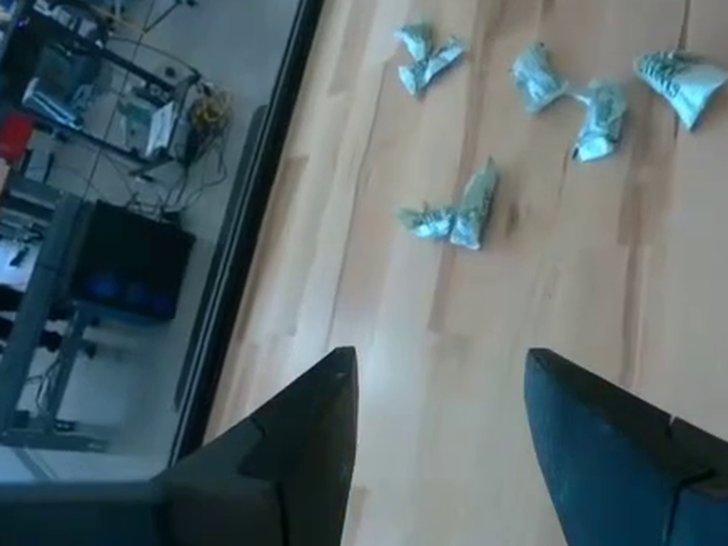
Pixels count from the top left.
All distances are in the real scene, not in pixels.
Question: How far is the spot at <39, 418> located from the spot at <560, 152>?
Answer: 3341 mm

Question: Which sits further from the lens, the spot at <433, 221> or the spot at <274, 101>?
Answer: the spot at <274, 101>

Question: How far off is the spot at <39, 418> from whoever took this picture?
Answer: 2952 mm

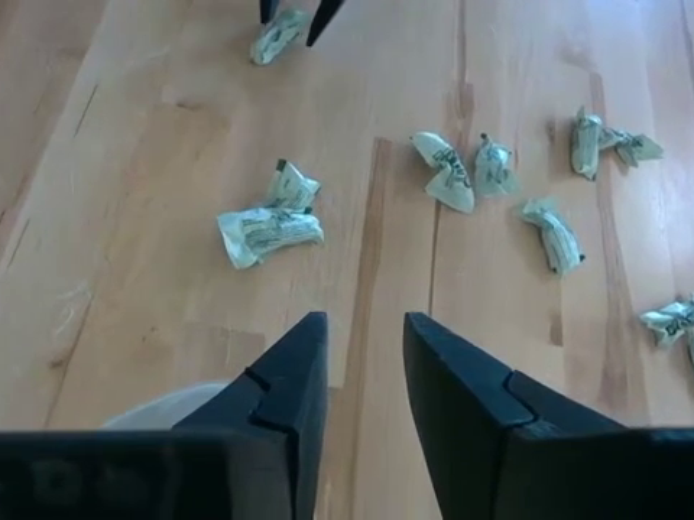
Question: How far is the spot at <331, 32> located from the spot at <502, 353>?
Answer: 234 mm

Question: Which sits further from the lens, the spot at <412, 491> or the spot at <502, 353>?
Answer: the spot at <502, 353>

Question: How far off is the spot at <331, 32> from whoever took this picture?
Answer: 316 mm

